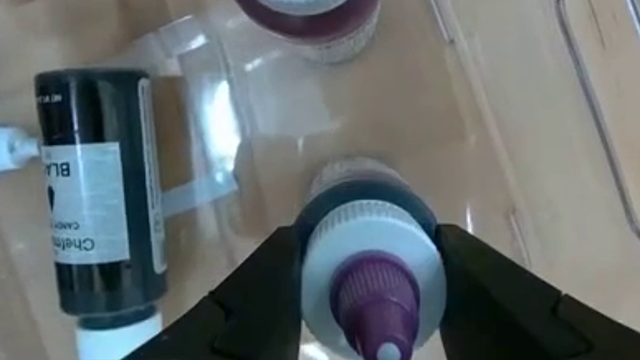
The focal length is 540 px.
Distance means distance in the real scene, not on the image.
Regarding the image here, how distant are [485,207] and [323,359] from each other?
0.274 feet

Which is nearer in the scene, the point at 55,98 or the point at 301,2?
the point at 301,2

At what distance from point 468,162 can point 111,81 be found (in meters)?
0.122

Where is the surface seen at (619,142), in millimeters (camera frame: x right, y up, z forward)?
(104, 13, 185)

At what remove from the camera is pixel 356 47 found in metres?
0.173

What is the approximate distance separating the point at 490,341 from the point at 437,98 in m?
0.124

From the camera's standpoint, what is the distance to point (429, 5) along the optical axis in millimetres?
184

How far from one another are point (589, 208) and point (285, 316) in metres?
0.149

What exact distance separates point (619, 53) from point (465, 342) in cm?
14.1

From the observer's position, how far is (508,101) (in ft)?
0.611

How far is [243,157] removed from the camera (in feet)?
0.647

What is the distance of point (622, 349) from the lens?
0.199 feet

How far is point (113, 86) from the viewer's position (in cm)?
16.3

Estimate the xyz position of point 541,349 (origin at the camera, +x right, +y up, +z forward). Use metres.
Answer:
(0.026, -0.020, 0.063)

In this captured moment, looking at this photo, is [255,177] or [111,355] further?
[255,177]

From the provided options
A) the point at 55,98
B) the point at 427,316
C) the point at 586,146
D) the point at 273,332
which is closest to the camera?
the point at 273,332

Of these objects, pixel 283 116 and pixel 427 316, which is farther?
pixel 283 116

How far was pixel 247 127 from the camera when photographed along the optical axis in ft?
0.642

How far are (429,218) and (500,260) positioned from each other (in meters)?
0.021

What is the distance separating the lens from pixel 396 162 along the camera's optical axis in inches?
7.59

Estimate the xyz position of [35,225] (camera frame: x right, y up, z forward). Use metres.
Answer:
(-0.109, -0.017, 0.207)

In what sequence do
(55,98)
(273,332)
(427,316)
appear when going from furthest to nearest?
(55,98) > (427,316) > (273,332)

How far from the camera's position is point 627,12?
179 mm
